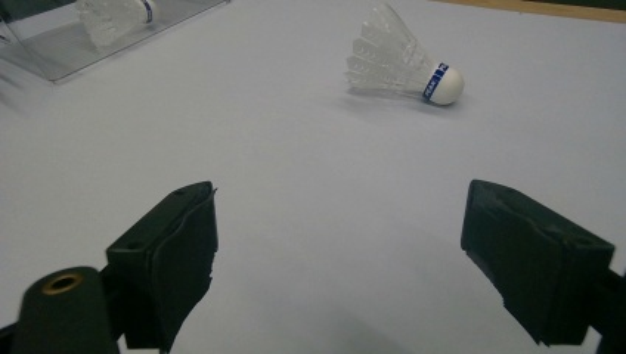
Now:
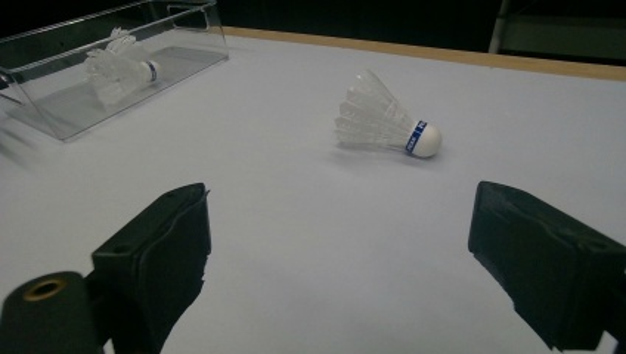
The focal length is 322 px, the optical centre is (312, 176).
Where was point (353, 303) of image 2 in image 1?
[362, 252]
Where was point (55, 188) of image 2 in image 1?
[45, 130]
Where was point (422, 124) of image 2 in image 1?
[444, 67]
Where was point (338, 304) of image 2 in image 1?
[346, 253]
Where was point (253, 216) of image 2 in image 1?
[255, 162]
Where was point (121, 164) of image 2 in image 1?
[116, 107]
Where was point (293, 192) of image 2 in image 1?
[298, 138]
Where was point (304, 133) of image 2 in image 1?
[312, 78]
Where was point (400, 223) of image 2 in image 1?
[415, 172]
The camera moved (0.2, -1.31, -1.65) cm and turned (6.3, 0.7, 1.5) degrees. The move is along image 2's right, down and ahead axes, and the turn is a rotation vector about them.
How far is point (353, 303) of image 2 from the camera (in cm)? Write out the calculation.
Same point in image 1: (362, 252)
Lens distortion: small
Corrected for the turn = (362, 252) rotated by (-6.3, -0.7, -1.5) degrees = (362, 289)
Disparity in y = 289 − 303 = -14 px
Pixels from centre = 289 − 176 = 113 px
Depth = (focal length × move down − pixels from centre × move ahead) / disparity = (322 × (-1.31) − 113 × (-1.65)) / (-14) = (-421.82 − (-186.45)) / (-14) = -235.37 / (-14) = 16.8 cm
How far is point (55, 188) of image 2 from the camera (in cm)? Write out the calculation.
Same point in image 1: (45, 130)
Lens distortion: small
Corrected for the turn = (45, 130) rotated by (-6.3, -0.7, -1.5) degrees = (40, 172)
Disparity in y = 172 − 188 = -16 px
Pixels from centre = 172 − 176 = -4 px
Depth = (focal length × move down − pixels from centre × move ahead) / disparity = (322 × (-1.31) − (-4) × (-1.65)) / (-16) = (-421.82 − 6.6) / (-16) = -428.42 / (-16) = 26.8 cm
